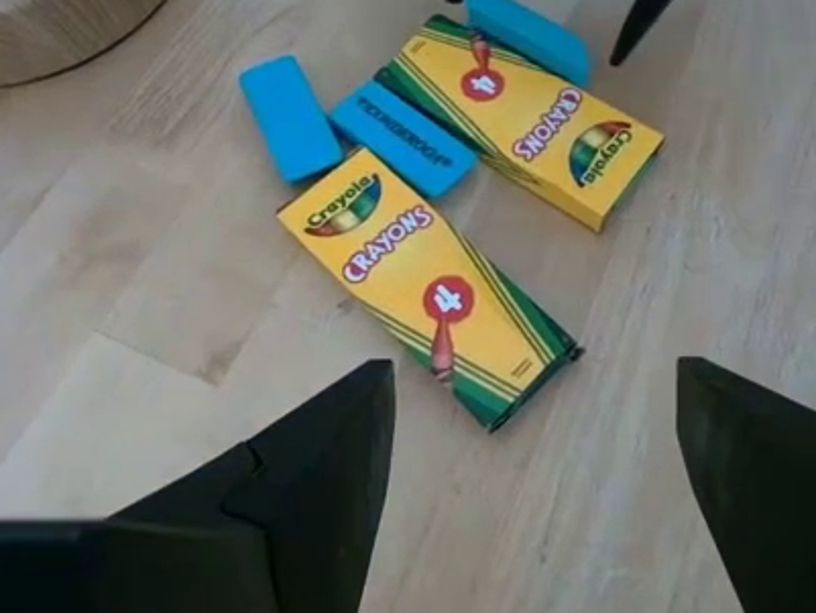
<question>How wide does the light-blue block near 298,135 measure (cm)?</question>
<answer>About 2.1 cm.</answer>
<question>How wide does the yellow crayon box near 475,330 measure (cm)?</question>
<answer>About 3.5 cm.</answer>
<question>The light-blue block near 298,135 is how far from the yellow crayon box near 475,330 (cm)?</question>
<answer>About 9.4 cm.</answer>
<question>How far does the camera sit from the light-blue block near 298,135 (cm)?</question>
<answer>About 22.4 cm.</answer>
